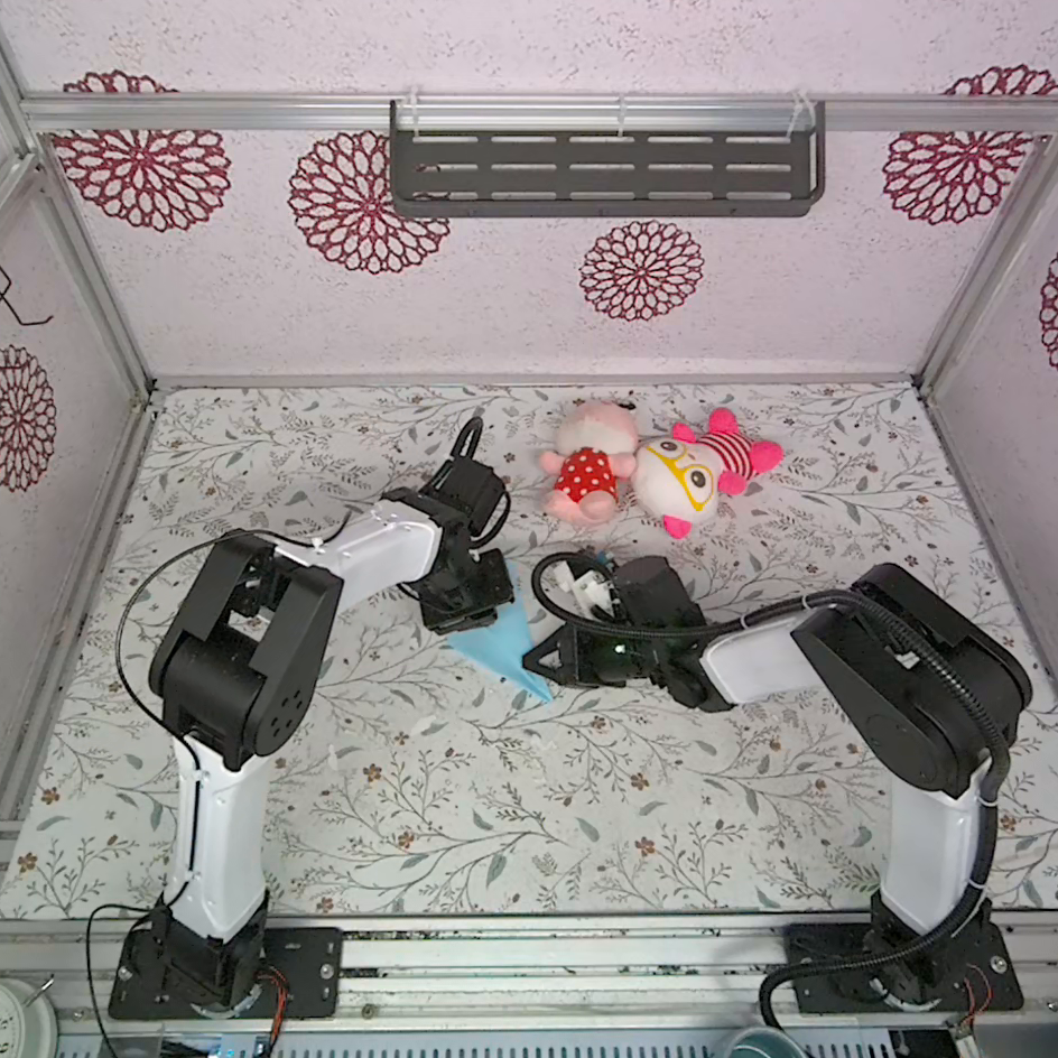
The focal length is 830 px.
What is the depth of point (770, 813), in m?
0.852
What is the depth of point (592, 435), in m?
1.084
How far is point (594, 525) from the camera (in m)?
1.069
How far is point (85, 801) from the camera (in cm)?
85.8
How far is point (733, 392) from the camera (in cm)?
123.2
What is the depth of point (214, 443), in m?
1.173
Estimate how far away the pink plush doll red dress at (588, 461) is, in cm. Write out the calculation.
Opposite edges: (559, 519), (617, 403)
Actual span ≈ 17.5 cm
Span in pixels = √((617 − 559)² + (519 − 403)²) = 130 px
Distance from the camera = focal length × actual span / span in pixels = 830 × 17.5 / 130 = 111.7 cm
